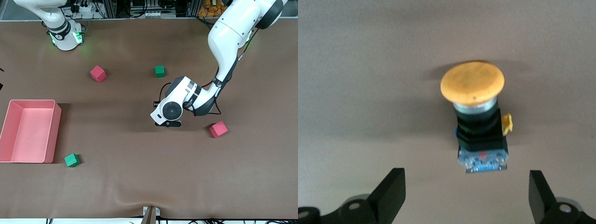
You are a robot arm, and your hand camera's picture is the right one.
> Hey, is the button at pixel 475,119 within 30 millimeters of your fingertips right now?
No
